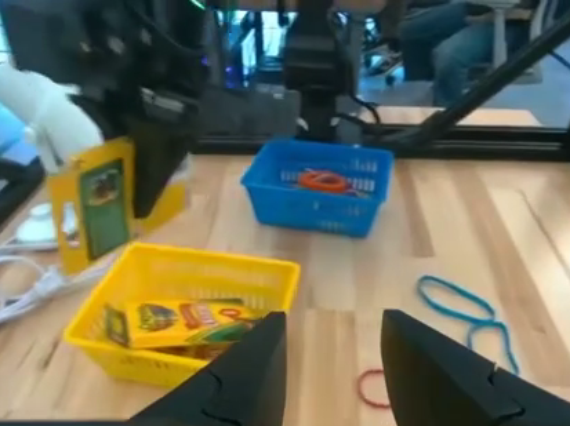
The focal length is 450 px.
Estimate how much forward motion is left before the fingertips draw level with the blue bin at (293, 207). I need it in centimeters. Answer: about 37.2 centimeters
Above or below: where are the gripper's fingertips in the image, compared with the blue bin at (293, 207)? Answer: below
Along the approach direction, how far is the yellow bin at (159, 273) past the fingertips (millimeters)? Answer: about 270 millimeters
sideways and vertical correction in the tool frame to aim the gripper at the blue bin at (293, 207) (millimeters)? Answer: 17 millimeters left / 63 millimeters down
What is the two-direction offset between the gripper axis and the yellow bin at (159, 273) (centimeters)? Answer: 13.5 centimeters left / 9.8 centimeters down
